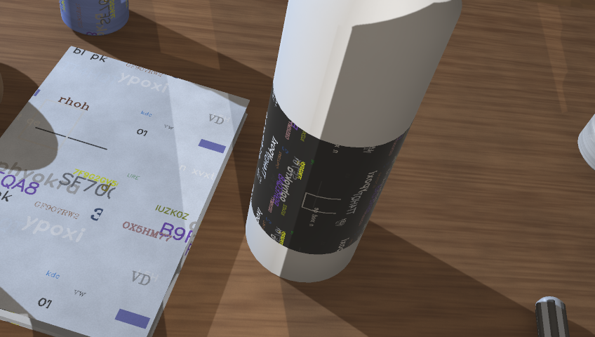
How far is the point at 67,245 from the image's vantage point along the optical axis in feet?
1.47

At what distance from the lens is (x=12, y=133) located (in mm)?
501

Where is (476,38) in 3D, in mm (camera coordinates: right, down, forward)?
(194, -141, 708)

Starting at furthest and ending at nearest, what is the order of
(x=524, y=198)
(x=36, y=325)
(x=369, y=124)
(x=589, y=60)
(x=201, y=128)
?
(x=589, y=60)
(x=524, y=198)
(x=201, y=128)
(x=36, y=325)
(x=369, y=124)

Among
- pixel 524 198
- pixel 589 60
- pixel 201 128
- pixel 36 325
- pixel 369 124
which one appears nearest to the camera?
pixel 369 124

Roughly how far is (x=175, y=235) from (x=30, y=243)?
0.10 m

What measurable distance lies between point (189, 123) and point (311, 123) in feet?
0.67

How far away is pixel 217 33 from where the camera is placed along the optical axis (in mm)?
642

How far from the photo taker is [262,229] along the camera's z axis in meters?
0.46

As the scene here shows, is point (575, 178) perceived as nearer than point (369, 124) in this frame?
No

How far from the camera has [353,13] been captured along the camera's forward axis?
0.30 m

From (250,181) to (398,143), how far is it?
0.18 metres

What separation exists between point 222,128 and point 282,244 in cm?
13.3

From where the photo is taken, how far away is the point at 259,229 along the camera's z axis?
46.4cm

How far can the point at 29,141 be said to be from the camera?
49.9 centimetres

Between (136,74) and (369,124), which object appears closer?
(369,124)

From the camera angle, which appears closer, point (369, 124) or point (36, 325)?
point (369, 124)

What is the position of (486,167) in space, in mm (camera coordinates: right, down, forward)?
(171, -1, 589)

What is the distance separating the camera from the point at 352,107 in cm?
34.1

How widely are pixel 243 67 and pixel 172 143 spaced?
132 mm

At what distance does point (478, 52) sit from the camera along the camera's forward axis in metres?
0.69

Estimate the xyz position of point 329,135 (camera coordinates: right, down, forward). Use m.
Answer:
(0.018, -0.018, 0.360)

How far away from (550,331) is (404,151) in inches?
7.69
